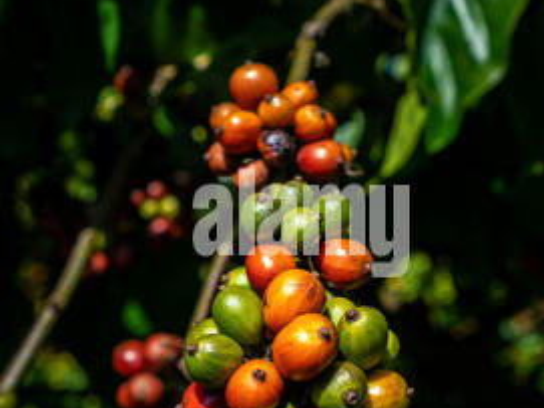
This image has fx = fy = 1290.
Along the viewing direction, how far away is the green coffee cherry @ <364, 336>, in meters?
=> 0.266 m
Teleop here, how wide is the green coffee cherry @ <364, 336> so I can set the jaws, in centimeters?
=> 1.3 cm
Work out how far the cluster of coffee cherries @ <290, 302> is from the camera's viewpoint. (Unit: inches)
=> 10.5 in
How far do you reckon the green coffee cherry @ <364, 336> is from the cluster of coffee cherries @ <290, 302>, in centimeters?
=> 1.7 cm
